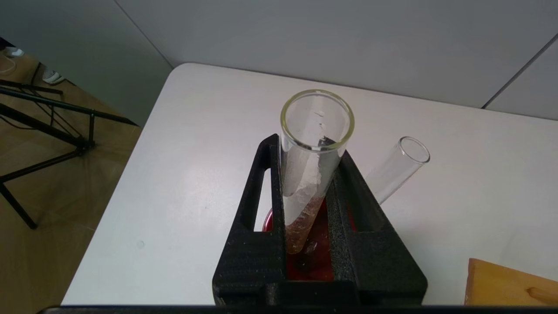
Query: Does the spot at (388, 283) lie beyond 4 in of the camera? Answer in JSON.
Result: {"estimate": false}
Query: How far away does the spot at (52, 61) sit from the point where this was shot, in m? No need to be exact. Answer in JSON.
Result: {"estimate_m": 0.60}
